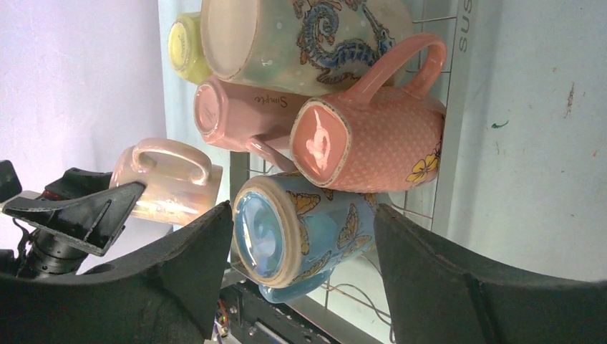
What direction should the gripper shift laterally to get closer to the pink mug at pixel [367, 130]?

right

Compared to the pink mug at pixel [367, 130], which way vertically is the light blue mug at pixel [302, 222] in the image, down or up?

down

